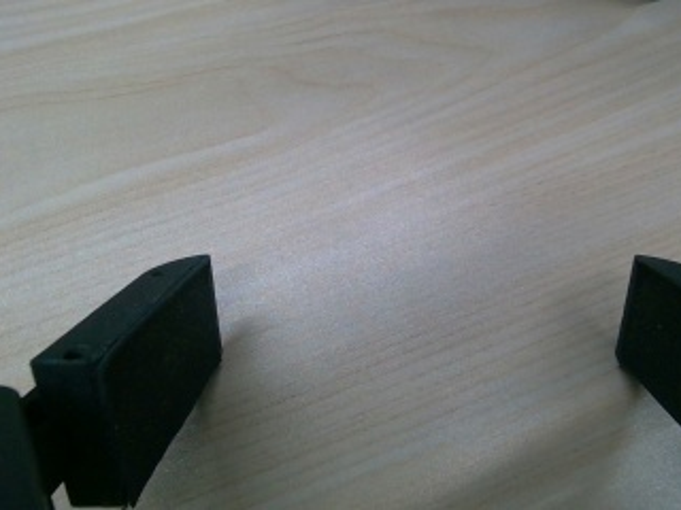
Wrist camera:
Query: How far is point (x=569, y=351) from where the picture was taken in centimeters?
Result: 10.2 cm
Query: In this photo, does point (x=567, y=56) lie less than 7 cm from the point the shot was taken from?
Result: no
Query: Point (x=92, y=49) — depth in centimeters?
Result: 15.4 cm
Query: How far would I have to move to get from point (x=569, y=351) to point (x=486, y=430) in a straight line in centimeters?
Result: 2.7 cm
Query: Under 7 cm from the camera, point (x=626, y=158)?
Result: no
Query: What's the camera's distance to point (x=339, y=398) in centimeters?
Result: 10.1 cm
Query: Point (x=486, y=430) — depth in centimeters?
Result: 9.6 cm
